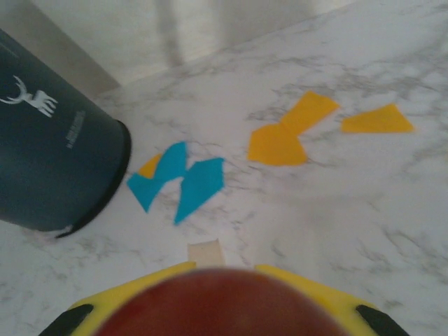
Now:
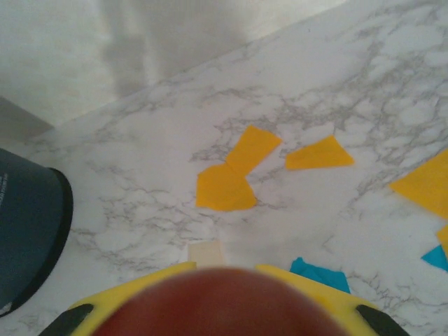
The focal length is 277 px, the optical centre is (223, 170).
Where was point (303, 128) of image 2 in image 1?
[363, 96]
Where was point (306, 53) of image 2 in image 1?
[375, 26]
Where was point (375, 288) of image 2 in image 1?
[421, 247]
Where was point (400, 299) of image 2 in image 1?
[445, 259]
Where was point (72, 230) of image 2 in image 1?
[127, 173]
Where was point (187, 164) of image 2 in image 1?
[242, 122]
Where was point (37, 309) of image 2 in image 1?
[91, 234]
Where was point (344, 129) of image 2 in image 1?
[407, 99]
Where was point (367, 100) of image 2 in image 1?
[436, 72]
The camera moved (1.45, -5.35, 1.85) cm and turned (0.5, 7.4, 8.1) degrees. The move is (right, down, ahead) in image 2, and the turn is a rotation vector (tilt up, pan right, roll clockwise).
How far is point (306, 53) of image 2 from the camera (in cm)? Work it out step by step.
Match in image 1: (375, 26)
Lens distortion: small
With the camera's turn undone = (375, 26) rotated by (-0.5, -7.4, -8.1) degrees = (311, 20)
Shift in y = 20 − 53 = -33 px
Pixels from centre = 20 − 170 = -150 px
Depth = (focal length × move down − pixels from centre × move ahead) ÷ shift = (277 × (-5.35) − (-150) × 1.85) ÷ (-33) = (-1481.95 − (-277.5)) ÷ (-33) = -1204.45 ÷ (-33) = 36.5 cm
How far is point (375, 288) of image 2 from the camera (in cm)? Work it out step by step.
Match in image 1: (421, 247)
Lens distortion: small
With the camera's turn undone = (421, 247) rotated by (-0.5, -7.4, -8.1) degrees = (380, 219)
Shift in y = 219 − 288 = -69 px
Pixels from centre = 219 − 170 = 49 px
Depth = (focal length × move down − pixels from centre × move ahead) ÷ shift = (277 × (-5.35) − 49 × 1.85) ÷ (-69) = (-1481.95 − 90.65) ÷ (-69) = -1572.6 ÷ (-69) = 22.8 cm
